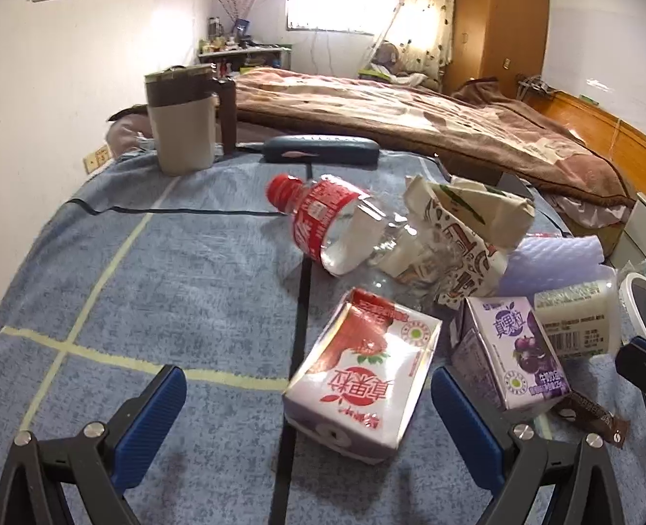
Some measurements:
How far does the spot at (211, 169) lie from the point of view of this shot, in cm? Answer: 31.8 centimetres
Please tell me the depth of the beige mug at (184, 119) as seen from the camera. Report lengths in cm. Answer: 27.4 centimetres
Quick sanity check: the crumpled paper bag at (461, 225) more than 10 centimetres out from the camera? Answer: yes
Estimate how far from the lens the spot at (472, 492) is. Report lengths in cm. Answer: 9.7 centimetres
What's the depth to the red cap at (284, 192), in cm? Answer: 22.2 centimetres
